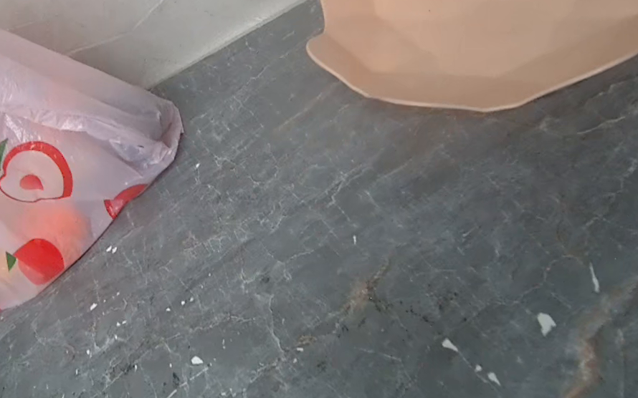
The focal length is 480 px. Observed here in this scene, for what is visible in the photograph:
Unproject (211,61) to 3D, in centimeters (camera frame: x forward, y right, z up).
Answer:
(54.1, -12.7, 15.1)

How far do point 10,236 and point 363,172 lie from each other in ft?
0.990

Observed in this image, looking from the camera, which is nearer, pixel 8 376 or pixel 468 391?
pixel 468 391

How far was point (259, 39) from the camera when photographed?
53.1 centimetres

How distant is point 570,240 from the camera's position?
309mm

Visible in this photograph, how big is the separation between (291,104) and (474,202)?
0.187m

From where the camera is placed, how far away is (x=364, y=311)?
0.320 metres

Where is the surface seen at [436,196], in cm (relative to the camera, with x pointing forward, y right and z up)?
(35.0, 7.3, 0.3)

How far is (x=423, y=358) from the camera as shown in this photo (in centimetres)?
29.5

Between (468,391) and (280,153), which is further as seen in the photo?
(280,153)

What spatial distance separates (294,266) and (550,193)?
16.2 cm

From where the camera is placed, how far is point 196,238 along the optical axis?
0.399 meters

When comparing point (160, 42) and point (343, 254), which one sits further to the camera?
point (160, 42)

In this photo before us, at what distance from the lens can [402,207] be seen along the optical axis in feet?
1.161

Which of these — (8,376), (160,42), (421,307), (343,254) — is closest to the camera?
(421,307)

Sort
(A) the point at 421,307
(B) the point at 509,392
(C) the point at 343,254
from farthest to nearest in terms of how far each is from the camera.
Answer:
(C) the point at 343,254
(A) the point at 421,307
(B) the point at 509,392

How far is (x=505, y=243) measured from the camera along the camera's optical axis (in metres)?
0.319

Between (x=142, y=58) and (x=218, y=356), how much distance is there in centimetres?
38.1

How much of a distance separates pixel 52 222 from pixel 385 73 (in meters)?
0.305

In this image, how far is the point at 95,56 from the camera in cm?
53.9

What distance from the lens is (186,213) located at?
419mm

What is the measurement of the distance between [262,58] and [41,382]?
1.177ft

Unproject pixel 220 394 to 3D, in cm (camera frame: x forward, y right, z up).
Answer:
(31.7, -6.7, -12.0)
